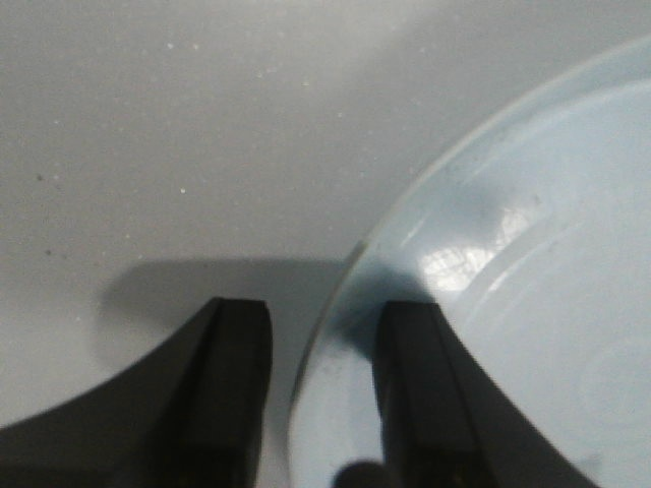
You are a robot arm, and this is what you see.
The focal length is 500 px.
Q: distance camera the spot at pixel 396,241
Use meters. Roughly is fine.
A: 0.11 m
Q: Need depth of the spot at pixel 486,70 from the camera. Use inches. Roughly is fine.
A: 4 in
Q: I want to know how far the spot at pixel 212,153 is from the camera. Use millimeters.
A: 110 mm
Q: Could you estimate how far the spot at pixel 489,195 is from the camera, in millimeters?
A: 112 mm
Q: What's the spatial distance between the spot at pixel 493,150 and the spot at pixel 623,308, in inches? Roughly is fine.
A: 2 in
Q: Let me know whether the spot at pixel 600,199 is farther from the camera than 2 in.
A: Yes
